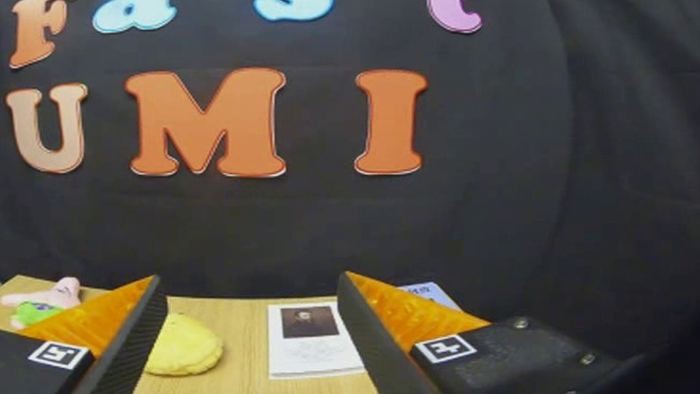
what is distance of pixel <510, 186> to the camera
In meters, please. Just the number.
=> 0.829
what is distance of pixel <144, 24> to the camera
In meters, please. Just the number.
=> 0.536
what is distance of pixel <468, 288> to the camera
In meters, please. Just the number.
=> 0.912
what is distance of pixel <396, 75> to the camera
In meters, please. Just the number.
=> 0.678
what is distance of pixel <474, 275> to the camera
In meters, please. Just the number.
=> 0.898
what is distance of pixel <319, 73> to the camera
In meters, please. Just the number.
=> 0.648
